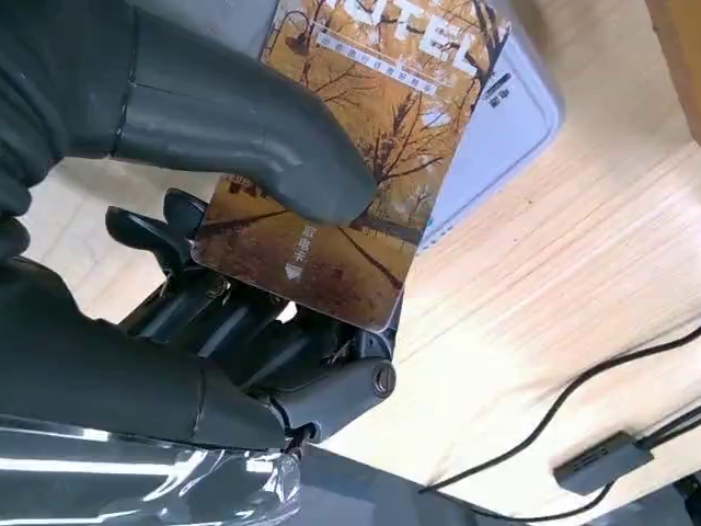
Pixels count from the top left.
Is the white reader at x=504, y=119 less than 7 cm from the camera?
No.
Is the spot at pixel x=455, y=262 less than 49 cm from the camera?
Yes.
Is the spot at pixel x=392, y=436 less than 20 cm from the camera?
No.
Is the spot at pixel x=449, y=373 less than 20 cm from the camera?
No.
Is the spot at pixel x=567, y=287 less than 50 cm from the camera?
Yes.
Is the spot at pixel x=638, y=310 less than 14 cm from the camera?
No.
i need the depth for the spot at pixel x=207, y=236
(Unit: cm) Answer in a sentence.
The depth is 12.0 cm.
